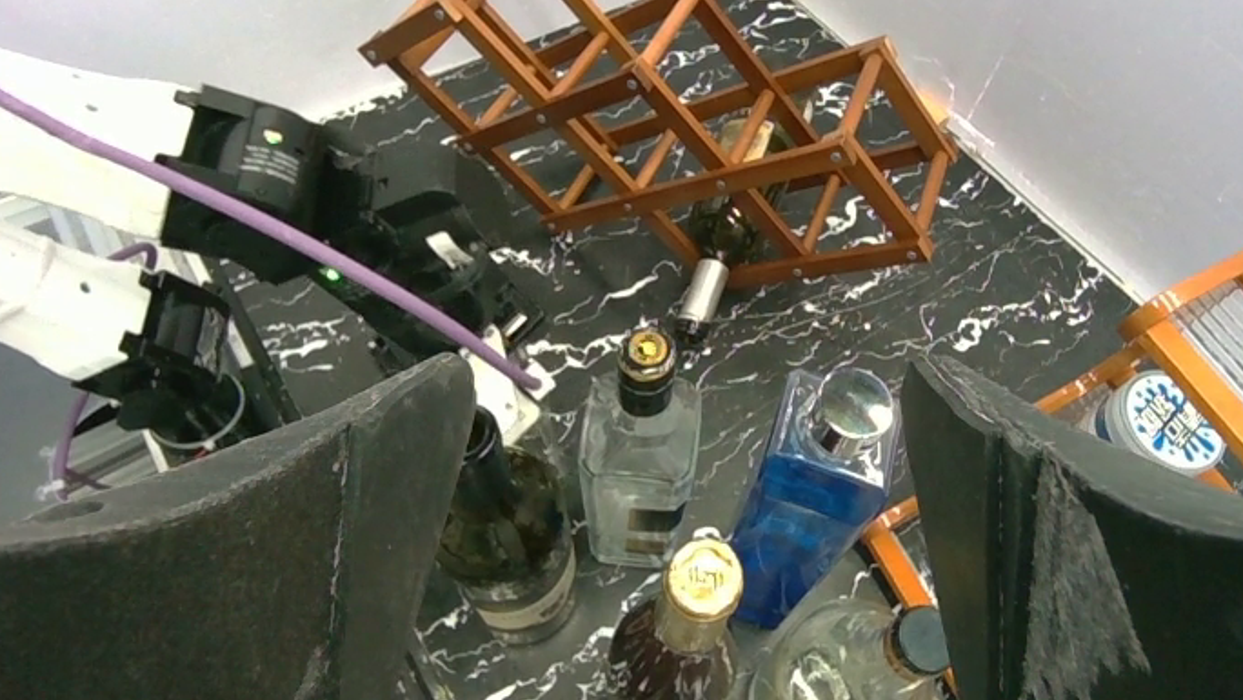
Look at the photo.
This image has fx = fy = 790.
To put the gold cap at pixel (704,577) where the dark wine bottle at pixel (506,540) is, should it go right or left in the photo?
left
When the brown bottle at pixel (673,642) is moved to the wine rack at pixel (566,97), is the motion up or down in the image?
up
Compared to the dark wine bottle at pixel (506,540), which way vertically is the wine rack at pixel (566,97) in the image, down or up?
up
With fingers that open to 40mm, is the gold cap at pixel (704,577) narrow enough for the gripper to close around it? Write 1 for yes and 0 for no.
1
